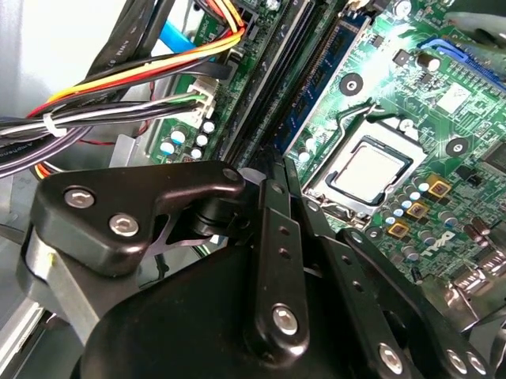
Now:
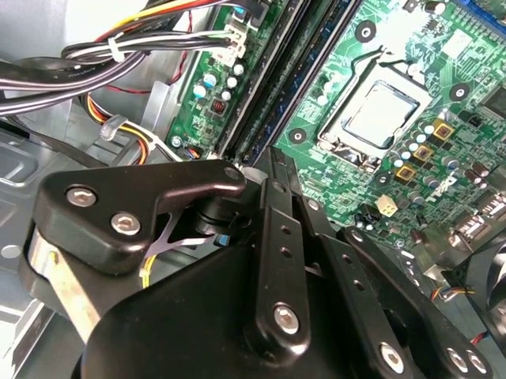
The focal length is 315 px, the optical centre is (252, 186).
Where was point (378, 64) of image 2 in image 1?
[366, 119]
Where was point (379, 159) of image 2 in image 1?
[369, 216]
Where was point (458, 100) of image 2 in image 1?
[455, 155]
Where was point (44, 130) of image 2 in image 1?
out of view
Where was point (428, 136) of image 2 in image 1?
[422, 192]
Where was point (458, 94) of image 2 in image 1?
[455, 149]
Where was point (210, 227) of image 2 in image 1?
moved
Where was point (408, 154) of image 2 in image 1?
[401, 211]
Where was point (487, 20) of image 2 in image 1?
[487, 77]
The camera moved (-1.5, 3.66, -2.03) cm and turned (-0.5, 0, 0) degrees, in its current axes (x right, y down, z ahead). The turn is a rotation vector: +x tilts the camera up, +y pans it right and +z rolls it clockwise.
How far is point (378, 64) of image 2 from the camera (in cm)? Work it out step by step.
In image 1: (366, 119)
Lens distortion: small
Without the rotation = (366, 119) rotated by (0.5, 0, 0) degrees = (366, 116)
Parallax in y = 116 - 64 = 52 px
Pixels from centre = 116 - 186 = -70 px
Depth = (focal length * move down - pixels from centre * move ahead) / parallax = (315 * 3.66 - (-70) * (-2.03)) / 52 = (1152.9 - 142.1) / 52 = 1010.8 / 52 = 19.4 cm
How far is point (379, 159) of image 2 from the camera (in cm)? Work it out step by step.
In image 1: (369, 216)
Lens distortion: small
Without the rotation = (369, 216) rotated by (0.5, 0, 0) degrees = (369, 213)
Parallax in y = 213 - 159 = 54 px
Pixels from centre = 213 - 186 = 27 px
Depth = (focal length * move down - pixels from centre * move ahead) / parallax = (315 * 3.66 - 27 * (-2.03)) / 54 = (1152.9 - (-54.81)) / 54 = 1207.71 / 54 = 22.4 cm
